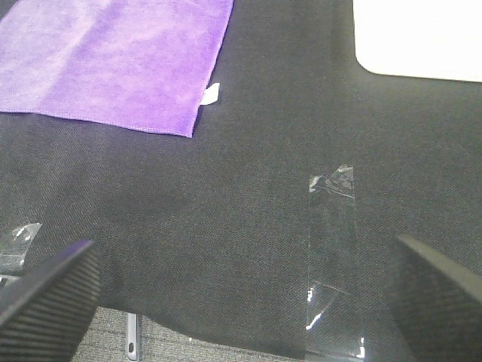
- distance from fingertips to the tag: 37.6 centimeters
